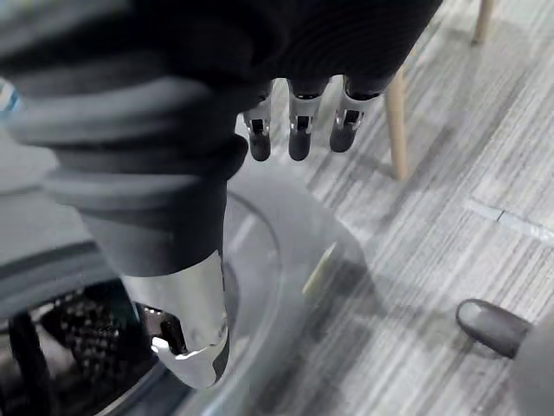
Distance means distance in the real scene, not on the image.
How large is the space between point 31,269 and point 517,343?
63.2 centimetres

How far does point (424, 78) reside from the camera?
0.631 m

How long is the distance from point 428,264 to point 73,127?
2.010 ft

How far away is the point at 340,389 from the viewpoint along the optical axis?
0.539 metres

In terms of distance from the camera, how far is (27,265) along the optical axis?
0.150m

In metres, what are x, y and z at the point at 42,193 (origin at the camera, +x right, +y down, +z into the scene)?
(-0.136, -0.014, 0.155)

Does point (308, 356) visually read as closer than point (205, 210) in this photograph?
No

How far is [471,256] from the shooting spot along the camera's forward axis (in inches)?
19.79

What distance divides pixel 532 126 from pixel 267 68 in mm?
707

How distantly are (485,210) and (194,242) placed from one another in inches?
24.89

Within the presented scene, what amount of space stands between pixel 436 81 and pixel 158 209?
769 millimetres

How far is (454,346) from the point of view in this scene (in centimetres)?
47.9

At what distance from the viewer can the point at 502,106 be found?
1.782 ft

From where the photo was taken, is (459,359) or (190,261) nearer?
(190,261)

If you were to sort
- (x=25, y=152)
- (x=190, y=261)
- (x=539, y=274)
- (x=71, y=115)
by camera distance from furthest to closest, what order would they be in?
(x=539, y=274) → (x=25, y=152) → (x=190, y=261) → (x=71, y=115)

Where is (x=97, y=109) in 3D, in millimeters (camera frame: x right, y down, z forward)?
(-29, -18, 44)

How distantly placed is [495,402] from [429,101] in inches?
24.20

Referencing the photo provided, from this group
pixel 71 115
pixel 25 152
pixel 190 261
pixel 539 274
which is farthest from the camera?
pixel 539 274

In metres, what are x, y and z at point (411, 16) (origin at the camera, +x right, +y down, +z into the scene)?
(0.036, -0.051, 0.066)

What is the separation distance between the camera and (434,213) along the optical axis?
55.0 centimetres

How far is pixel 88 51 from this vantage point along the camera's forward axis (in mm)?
39

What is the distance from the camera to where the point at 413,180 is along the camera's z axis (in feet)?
1.916

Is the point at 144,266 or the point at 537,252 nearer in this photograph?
the point at 144,266
